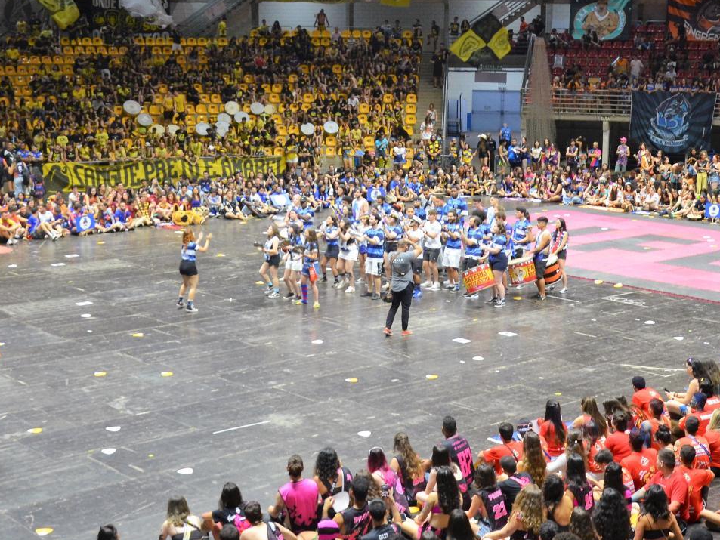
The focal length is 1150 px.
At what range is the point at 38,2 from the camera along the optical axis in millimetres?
39990

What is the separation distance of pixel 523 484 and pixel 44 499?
4695 mm

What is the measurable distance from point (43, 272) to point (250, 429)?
1160 cm

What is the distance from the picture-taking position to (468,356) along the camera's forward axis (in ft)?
56.4

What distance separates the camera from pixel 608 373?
16121 millimetres

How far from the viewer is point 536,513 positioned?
9401 mm

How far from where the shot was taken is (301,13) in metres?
49.7

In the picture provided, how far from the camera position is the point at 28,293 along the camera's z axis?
21477 mm

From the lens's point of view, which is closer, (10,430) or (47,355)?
(10,430)

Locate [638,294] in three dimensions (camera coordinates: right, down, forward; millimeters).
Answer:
(5284, 459, 21891)

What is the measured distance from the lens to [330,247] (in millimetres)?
23095

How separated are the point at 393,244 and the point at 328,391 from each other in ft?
19.9

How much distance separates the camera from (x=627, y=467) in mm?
10970

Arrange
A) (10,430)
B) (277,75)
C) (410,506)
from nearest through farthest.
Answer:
(410,506) → (10,430) → (277,75)

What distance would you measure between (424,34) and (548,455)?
40.4m

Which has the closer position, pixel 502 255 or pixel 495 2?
pixel 502 255

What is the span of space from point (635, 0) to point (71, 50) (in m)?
23.0

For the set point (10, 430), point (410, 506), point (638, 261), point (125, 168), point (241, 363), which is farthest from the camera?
point (125, 168)

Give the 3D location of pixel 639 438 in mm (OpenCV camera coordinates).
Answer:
(2666, 1606, 11004)

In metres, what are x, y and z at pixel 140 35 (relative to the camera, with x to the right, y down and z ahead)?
(-8.28, -8.86, 43.57)

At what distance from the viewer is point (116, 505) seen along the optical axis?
11.3 m

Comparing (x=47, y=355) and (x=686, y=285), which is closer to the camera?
(x=47, y=355)

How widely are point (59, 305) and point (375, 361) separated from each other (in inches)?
262
